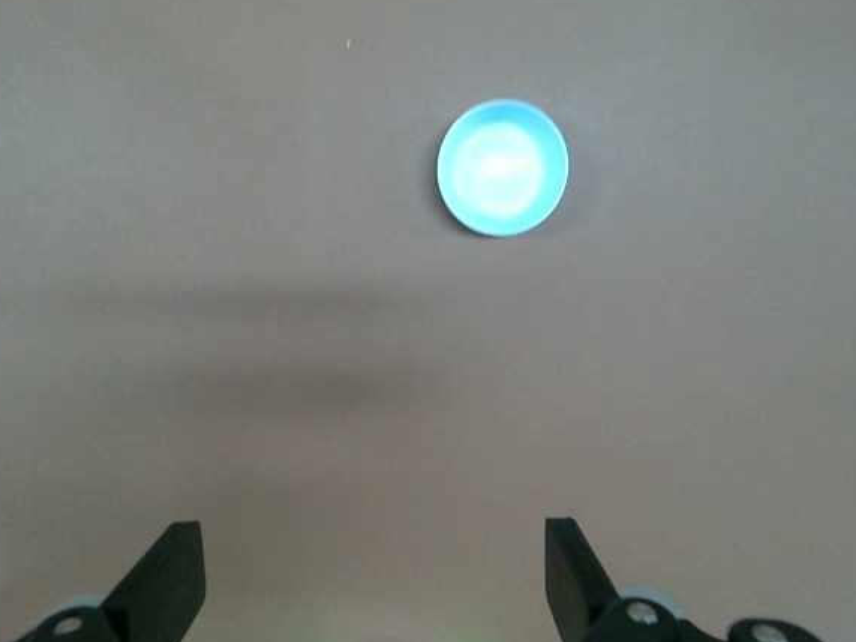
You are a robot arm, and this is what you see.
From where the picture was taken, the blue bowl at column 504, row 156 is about 564 mm away.
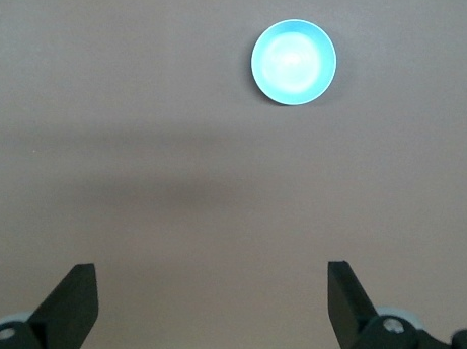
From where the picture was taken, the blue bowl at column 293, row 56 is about 590 mm away.
